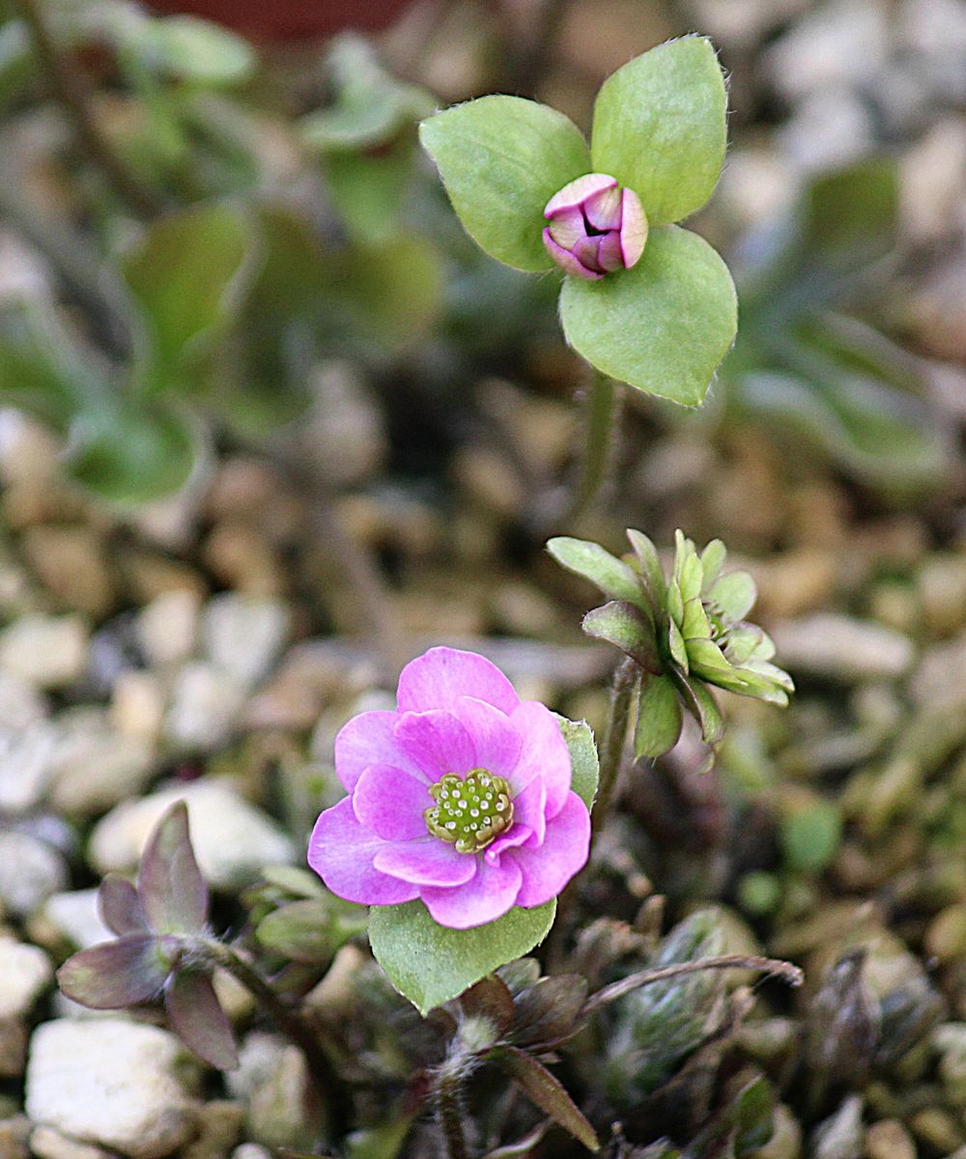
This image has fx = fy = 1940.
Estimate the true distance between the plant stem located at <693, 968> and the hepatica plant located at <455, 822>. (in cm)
2.3 cm
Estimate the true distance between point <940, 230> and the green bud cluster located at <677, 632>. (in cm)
15.6 cm
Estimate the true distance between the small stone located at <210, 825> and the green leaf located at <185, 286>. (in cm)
6.4 cm
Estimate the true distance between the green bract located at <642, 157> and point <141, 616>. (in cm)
9.9 cm
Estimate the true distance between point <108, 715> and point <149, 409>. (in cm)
3.7 cm
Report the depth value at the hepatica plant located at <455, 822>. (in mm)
149 mm
